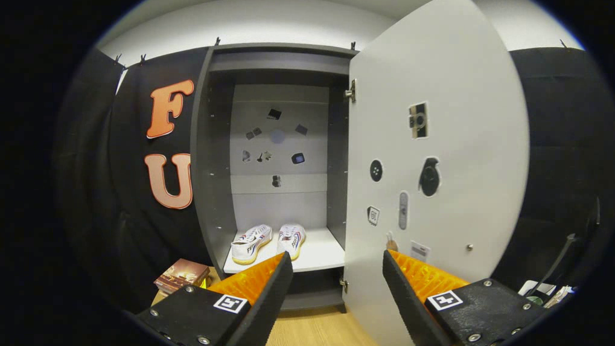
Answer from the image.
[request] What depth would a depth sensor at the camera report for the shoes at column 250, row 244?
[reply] 45.7 cm.
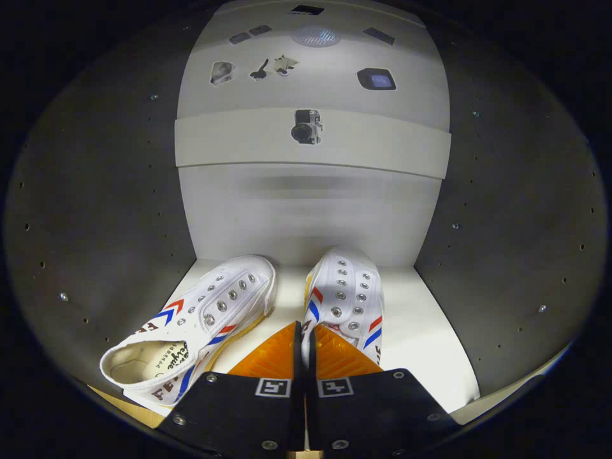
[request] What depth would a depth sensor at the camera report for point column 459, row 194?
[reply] 18.2 cm.
